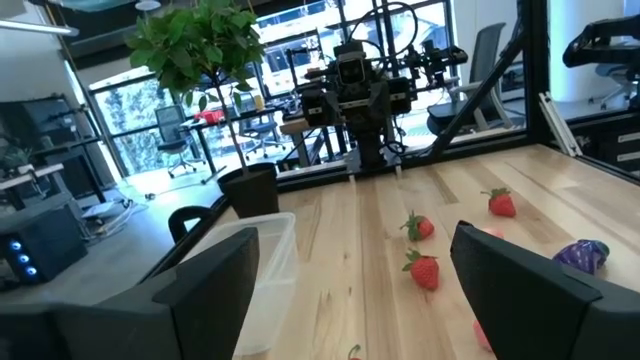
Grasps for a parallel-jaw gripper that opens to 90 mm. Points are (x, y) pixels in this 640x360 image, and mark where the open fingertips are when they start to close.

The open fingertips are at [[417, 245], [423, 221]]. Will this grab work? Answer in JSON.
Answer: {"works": true}

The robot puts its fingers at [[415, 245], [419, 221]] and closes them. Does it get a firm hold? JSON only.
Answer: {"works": true}

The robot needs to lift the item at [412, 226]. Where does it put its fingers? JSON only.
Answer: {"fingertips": [[403, 240], [435, 222]]}

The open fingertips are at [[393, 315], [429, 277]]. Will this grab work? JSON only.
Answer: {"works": false, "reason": "finger_hits_object"}

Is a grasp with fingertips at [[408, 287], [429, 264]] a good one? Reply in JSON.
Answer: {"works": true}

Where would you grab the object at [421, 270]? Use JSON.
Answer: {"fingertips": [[393, 271], [450, 279]]}

